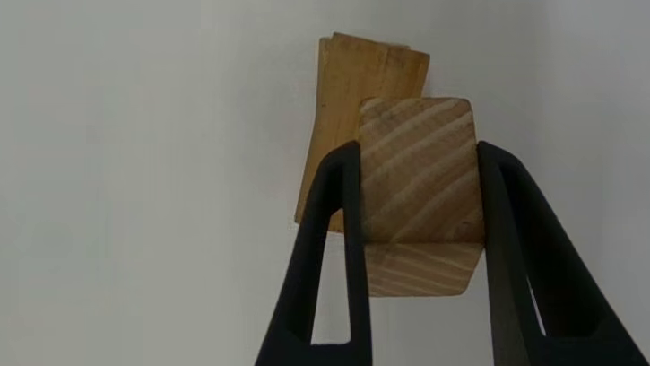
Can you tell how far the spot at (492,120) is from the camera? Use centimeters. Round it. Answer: 21 cm
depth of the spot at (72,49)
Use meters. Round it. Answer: 0.22 m
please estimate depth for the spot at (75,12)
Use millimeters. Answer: 215 mm
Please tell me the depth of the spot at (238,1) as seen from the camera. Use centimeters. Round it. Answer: 21 cm
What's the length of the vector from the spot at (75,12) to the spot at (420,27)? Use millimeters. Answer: 123 mm
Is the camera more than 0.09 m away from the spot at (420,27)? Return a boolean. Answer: true
